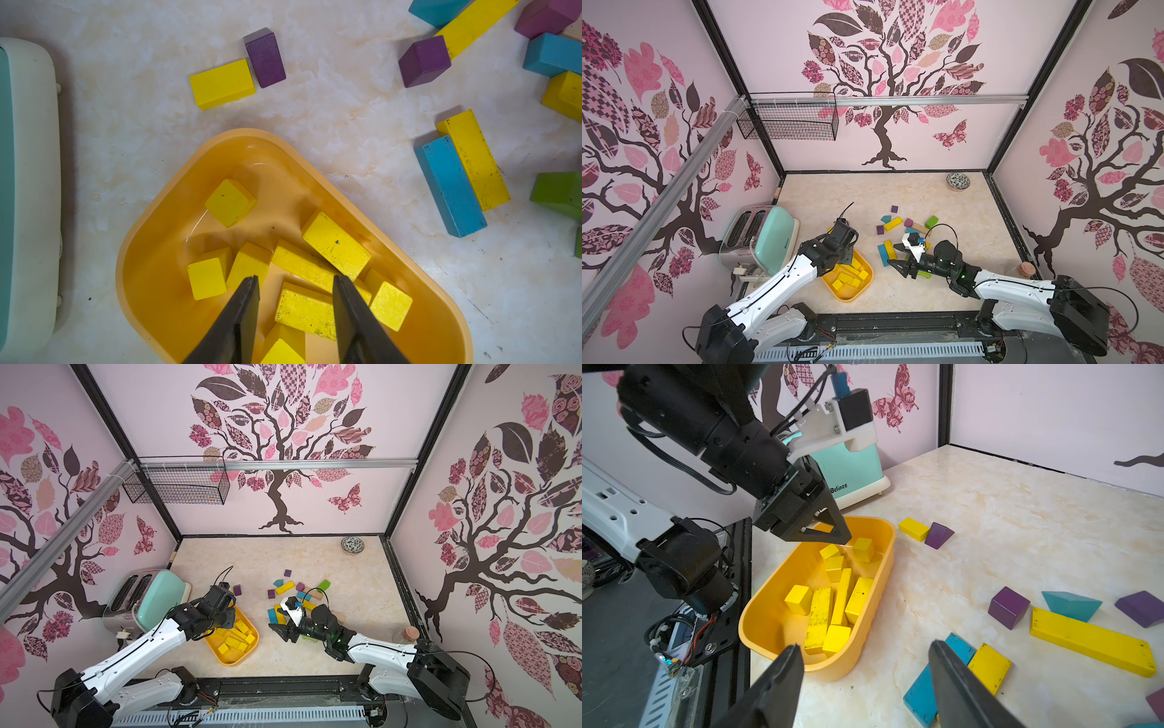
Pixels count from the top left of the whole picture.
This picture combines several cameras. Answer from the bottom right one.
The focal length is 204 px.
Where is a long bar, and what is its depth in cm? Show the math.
Position in the image: (1092, 643)
Endpoints: (1089, 656), (1099, 627)
Apparent size = sqrt((1099 - 1089)^2 + (656 - 627)^2) = 31 px
True size ≈ 3.2 cm
Distance from the camera = focal length * true size / apparent size = 204 * 3.2 / 31 = 21.1 cm
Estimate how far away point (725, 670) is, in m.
0.280
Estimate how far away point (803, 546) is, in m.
0.358
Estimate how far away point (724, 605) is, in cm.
34.5
